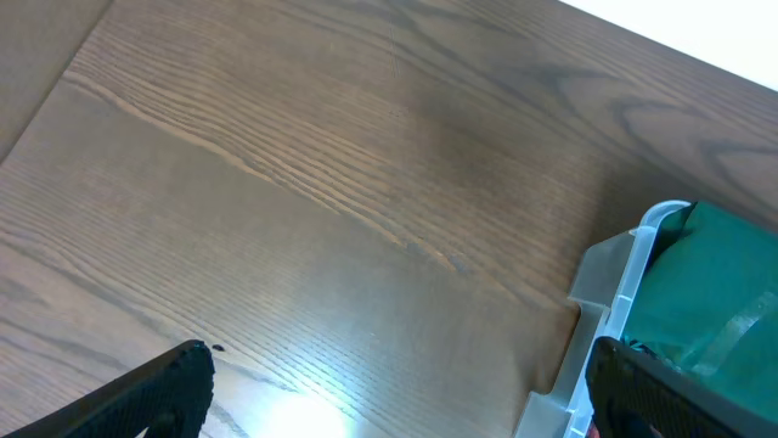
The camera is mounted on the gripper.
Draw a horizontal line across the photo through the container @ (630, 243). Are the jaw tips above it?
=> no
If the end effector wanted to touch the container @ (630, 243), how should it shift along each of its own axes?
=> 7.4 in right, 3.2 in down, 7.8 in forward
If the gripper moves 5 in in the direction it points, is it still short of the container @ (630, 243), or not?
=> yes
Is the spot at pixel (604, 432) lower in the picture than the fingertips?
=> yes
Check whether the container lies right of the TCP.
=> yes
